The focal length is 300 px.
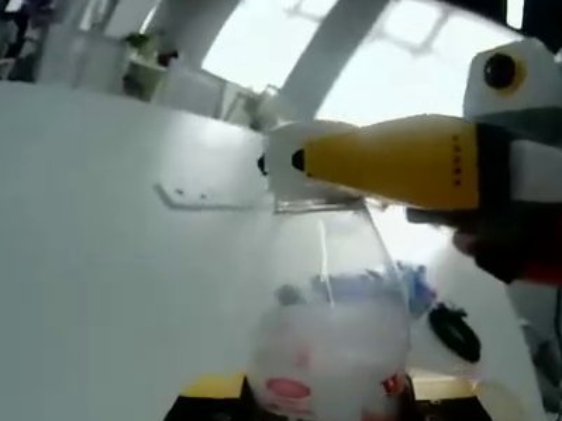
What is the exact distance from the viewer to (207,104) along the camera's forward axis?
1.562 meters

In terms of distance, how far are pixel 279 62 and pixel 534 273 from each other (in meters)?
3.556

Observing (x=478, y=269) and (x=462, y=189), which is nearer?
(x=462, y=189)

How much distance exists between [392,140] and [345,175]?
14 mm

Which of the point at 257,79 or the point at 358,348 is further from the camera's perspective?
the point at 257,79

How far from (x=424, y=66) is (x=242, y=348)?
9.284 feet

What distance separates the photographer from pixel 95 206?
265 mm

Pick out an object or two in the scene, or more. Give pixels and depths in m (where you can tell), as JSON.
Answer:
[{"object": "white power strip", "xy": [209, 195], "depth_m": 0.424}, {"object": "clear plastic bottle", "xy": [326, 379]}]

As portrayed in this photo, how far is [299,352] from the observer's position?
2.97 inches

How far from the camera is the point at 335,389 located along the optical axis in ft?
0.228

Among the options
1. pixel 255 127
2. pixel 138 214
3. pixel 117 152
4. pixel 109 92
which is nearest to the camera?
pixel 138 214

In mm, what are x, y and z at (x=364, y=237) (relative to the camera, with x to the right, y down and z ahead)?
(23, 7, 81)

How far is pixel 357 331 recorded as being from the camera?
0.241ft

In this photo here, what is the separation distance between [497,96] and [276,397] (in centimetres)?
17.3

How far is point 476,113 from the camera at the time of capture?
0.452 ft

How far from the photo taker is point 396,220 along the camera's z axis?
97.1 cm

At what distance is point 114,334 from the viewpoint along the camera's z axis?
0.521 feet

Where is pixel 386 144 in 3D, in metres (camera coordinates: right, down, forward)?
(0.024, -0.016, 0.066)
